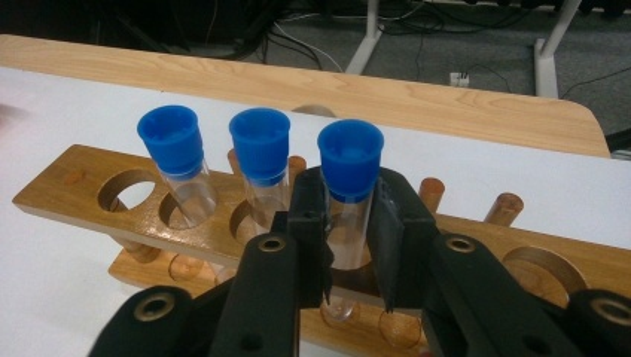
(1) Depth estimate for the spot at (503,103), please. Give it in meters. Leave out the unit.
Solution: 0.307
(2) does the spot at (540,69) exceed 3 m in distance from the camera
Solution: No
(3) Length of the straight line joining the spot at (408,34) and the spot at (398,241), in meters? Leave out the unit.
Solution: 1.779
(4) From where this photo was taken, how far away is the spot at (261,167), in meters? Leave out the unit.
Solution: 0.091
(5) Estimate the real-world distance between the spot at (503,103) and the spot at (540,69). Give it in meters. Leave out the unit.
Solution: 1.300
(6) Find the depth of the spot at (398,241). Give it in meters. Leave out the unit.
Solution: 0.072
